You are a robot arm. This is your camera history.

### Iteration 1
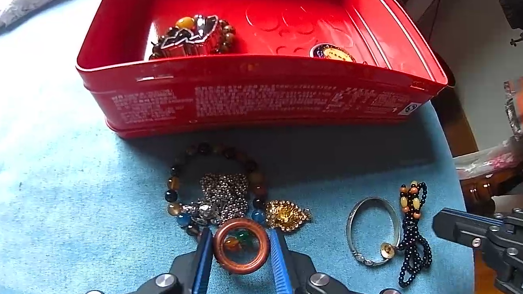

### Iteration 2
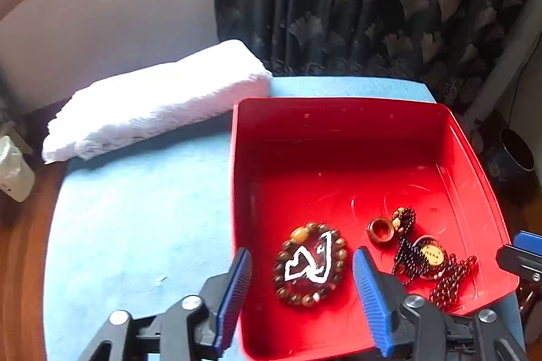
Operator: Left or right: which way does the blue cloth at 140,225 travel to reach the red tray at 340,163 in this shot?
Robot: Right
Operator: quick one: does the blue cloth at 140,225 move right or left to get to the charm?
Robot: Right
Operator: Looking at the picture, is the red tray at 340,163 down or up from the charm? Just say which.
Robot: Up
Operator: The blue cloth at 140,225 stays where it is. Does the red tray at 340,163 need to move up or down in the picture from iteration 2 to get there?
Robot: Down
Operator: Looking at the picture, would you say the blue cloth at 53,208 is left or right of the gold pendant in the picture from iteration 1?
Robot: Left
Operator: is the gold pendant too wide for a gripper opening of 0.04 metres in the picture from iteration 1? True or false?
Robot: False
